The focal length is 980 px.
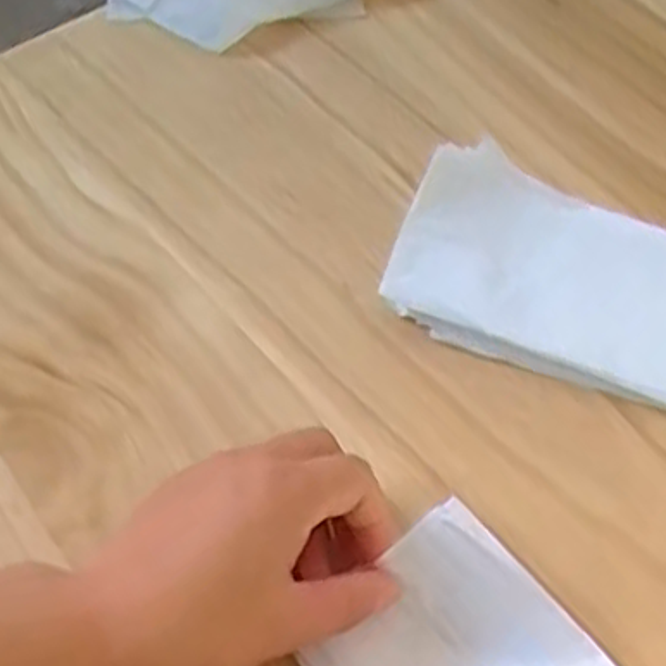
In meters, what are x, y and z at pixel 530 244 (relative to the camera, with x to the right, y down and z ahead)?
(0.091, -0.041, 0.454)

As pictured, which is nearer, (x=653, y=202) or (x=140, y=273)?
(x=140, y=273)

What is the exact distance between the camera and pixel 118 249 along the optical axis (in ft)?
1.48

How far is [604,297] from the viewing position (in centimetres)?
44.6

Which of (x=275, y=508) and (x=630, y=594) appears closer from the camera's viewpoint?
(x=275, y=508)

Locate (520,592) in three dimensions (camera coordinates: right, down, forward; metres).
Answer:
(0.070, 0.097, 0.371)

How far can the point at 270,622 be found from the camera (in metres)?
0.32

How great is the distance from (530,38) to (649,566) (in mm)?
310

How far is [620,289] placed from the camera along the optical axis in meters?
0.45

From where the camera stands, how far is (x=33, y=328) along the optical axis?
1.384 feet

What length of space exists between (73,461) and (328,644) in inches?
5.13

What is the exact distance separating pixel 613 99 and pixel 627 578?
0.27 metres

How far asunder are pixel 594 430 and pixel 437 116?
204mm

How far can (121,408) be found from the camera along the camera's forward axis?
41.4 centimetres

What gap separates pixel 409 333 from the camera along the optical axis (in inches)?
17.52

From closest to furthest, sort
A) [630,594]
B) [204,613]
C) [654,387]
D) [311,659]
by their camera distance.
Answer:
[204,613] → [311,659] → [630,594] → [654,387]

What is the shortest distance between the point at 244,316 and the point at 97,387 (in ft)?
0.23

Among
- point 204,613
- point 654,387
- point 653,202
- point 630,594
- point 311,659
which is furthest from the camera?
point 653,202

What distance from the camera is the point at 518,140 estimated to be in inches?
20.77

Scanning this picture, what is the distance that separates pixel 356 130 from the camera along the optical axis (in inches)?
21.02

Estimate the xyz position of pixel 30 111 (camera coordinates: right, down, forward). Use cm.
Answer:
(-15.7, -11.5, 50.5)

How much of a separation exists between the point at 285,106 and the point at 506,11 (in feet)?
0.49

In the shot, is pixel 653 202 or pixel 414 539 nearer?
pixel 414 539
